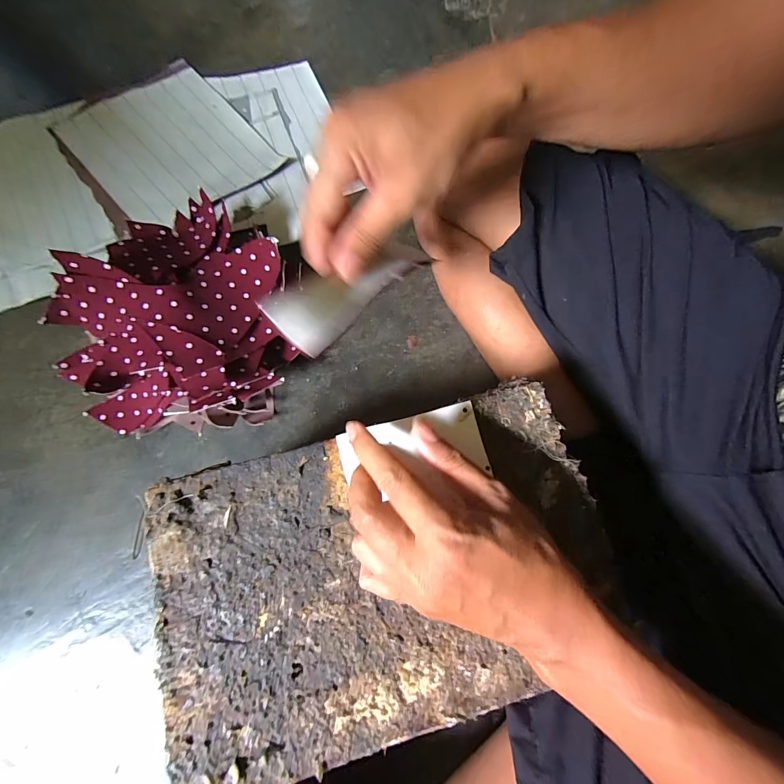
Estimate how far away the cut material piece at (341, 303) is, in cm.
26.2
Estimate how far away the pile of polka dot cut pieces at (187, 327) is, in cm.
41.2
